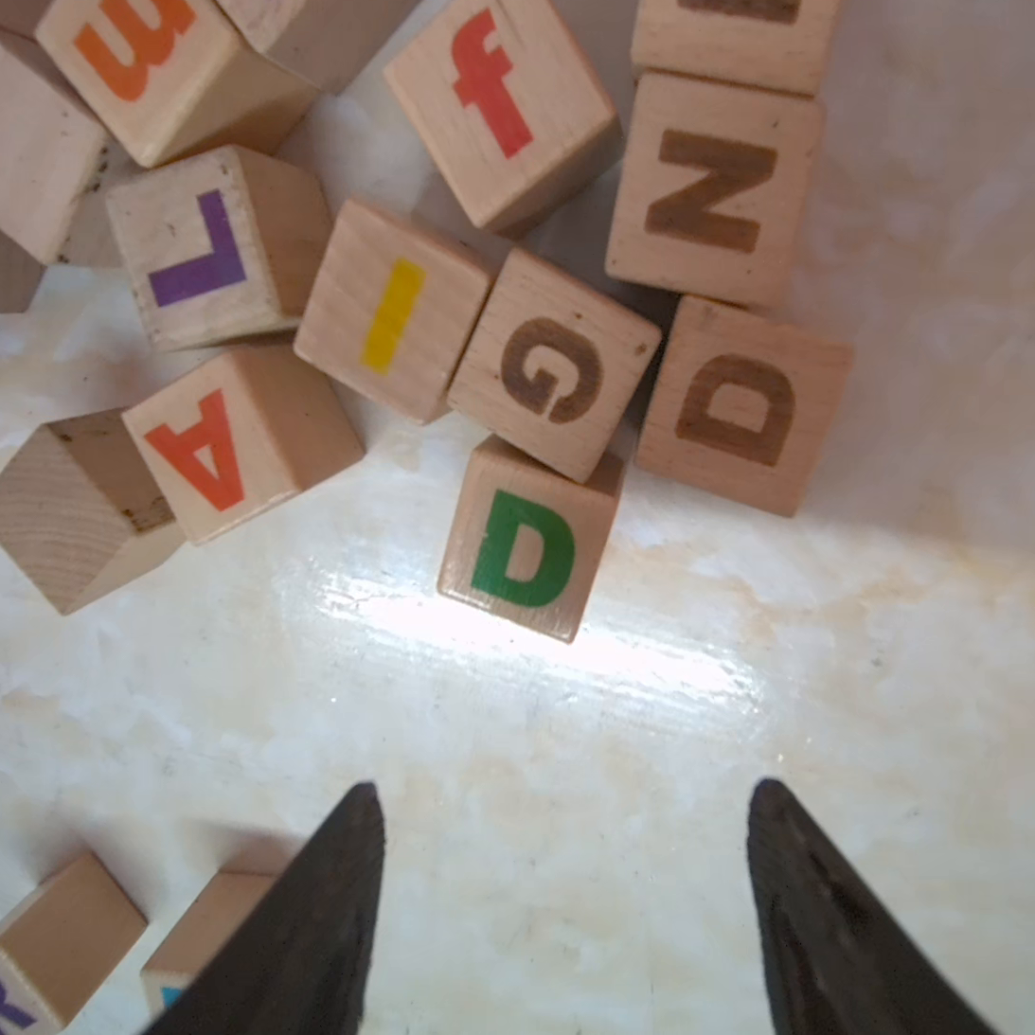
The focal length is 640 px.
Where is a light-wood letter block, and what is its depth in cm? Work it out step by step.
Pixel: (494, 81)
Opposite edges: (425, 144), (581, 50)
Apparent size = sqrt((581 - 425)^2 + (144 - 50)^2) = 182 px
Physical size: about 2.9 cm
Depth = focal length * physical size / apparent size = 640 * 2.9 / 182 = 10.2 cm
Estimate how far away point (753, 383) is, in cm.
10.8
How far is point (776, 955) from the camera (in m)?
0.085
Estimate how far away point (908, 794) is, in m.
0.151
